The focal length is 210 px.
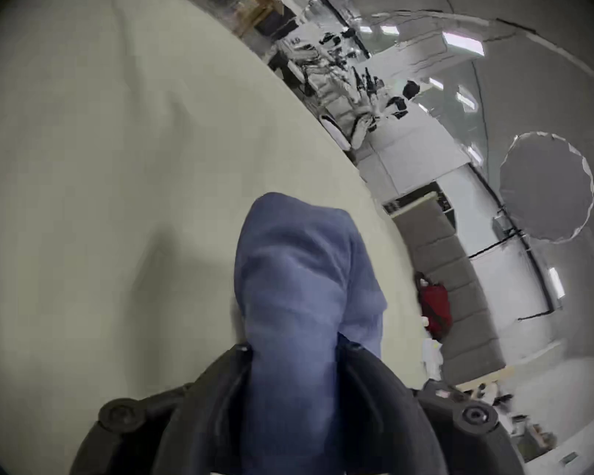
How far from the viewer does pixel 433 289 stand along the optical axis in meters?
0.872

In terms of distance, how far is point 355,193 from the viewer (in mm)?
690

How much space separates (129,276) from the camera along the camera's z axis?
93 millimetres

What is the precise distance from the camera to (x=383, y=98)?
202.1 centimetres

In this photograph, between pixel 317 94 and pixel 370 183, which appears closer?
pixel 370 183

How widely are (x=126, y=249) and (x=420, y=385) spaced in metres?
0.743

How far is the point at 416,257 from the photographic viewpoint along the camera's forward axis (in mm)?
1111

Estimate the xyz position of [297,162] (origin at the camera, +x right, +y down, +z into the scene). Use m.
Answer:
(0.001, -0.143, 0.381)

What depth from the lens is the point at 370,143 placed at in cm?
324.2

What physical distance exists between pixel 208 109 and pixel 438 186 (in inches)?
192.59

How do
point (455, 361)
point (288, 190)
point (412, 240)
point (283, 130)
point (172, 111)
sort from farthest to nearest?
1. point (412, 240)
2. point (455, 361)
3. point (283, 130)
4. point (288, 190)
5. point (172, 111)

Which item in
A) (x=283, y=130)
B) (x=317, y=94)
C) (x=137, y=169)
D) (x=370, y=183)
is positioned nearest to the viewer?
(x=137, y=169)

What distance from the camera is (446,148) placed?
2337mm

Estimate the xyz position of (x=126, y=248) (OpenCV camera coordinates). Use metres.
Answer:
(-0.102, 0.006, 0.098)

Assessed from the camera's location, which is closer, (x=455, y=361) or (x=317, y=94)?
(x=455, y=361)

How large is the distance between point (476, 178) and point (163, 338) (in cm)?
813.1

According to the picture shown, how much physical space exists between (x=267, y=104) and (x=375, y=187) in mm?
2881

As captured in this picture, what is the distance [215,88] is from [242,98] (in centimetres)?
6.7

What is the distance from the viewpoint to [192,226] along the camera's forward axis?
0.146 meters

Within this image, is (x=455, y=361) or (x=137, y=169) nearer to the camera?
(x=137, y=169)

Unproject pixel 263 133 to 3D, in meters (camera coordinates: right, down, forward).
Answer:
(-0.056, -0.174, 0.319)

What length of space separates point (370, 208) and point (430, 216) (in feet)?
2.161

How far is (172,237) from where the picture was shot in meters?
0.129
